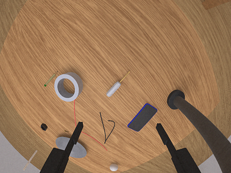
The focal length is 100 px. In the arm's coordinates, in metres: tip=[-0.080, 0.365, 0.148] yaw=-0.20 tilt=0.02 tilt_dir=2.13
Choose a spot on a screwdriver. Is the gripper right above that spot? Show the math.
Screwdriver: at (115, 87)
Spot straight below the gripper: (118, 83)
Error right in the picture ~ -0.011 m
Error up in the picture ~ -0.013 m
Picture right, in the arm's axes = (cos(yaw), sin(yaw)) = (cos(-0.20), sin(-0.20)) = (0.980, -0.199)
Picture up, in the arm's axes = (-sin(yaw), cos(yaw)) = (0.199, 0.980)
Move = error right * picture right + error up * picture up = -0.011 * (0.980, -0.199) + (-0.013) * (0.199, 0.980) = (-0.013, -0.011) m
Goal = tip + move = (-0.080, 0.365) + (-0.013, -0.011) = (-0.093, 0.354) m
Length of the move = sqrt((-0.013)**2 + (-0.011)**2) = 0.017 m
Lined up (within 0.02 m)? 0.017 < 0.02, so yes
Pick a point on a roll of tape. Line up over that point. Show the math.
Roll of tape: at (62, 91)
Spot straight below the gripper: (118, 83)
Error right in the picture ~ -0.222 m
Error up in the picture ~ -0.037 m
Picture right, in the arm's axes = (cos(yaw), sin(yaw)) = (cos(-0.20), sin(-0.20)) = (0.980, -0.199)
Picture up, in the arm's axes = (-sin(yaw), cos(yaw)) = (0.199, 0.980)
Move = error right * picture right + error up * picture up = -0.222 * (0.980, -0.199) + (-0.037) * (0.199, 0.980) = (-0.225, 0.008) m
Goal = tip + move = (-0.080, 0.365) + (-0.225, 0.008) = (-0.305, 0.373) m
Length of the move = sqrt((-0.225)**2 + 0.008**2) = 0.225 m
Lined up before moving (within 0.02 m)? 0.225 >= 0.02, so no
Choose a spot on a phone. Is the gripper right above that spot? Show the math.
Phone: at (142, 117)
Spot straight below the gripper: (118, 83)
Error right in the picture ~ 0.113 m
Error up in the picture ~ -0.150 m
Picture right, in the arm's axes = (cos(yaw), sin(yaw)) = (cos(-0.20), sin(-0.20)) = (0.980, -0.199)
Picture up, in the arm's axes = (-sin(yaw), cos(yaw)) = (0.199, 0.980)
Move = error right * picture right + error up * picture up = 0.113 * (0.980, -0.199) + (-0.150) * (0.199, 0.980) = (0.081, -0.169) m
Goal = tip + move = (-0.080, 0.365) + (0.081, -0.169) = (0.001, 0.196) m
Length of the move = sqrt(0.081**2 + (-0.169)**2) = 0.187 m
Lined up (within 0.02 m)? 0.187 >= 0.02, so no
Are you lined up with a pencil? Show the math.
Pencil: at (50, 79)
Spot straight below the gripper: (118, 83)
Error right in the picture ~ -0.288 m
Error up in the picture ~ 0.010 m
Picture right, in the arm's axes = (cos(yaw), sin(yaw)) = (cos(-0.20), sin(-0.20)) = (0.980, -0.199)
Picture up, in the arm's axes = (-sin(yaw), cos(yaw)) = (0.199, 0.980)
Move = error right * picture right + error up * picture up = -0.288 * (0.980, -0.199) + 0.010 * (0.199, 0.980) = (-0.280, 0.067) m
Goal = tip + move = (-0.080, 0.365) + (-0.280, 0.067) = (-0.360, 0.432) m
Length of the move = sqrt((-0.280)**2 + 0.067**2) = 0.288 m
Lined up (within 0.02 m)? 0.288 >= 0.02, so no
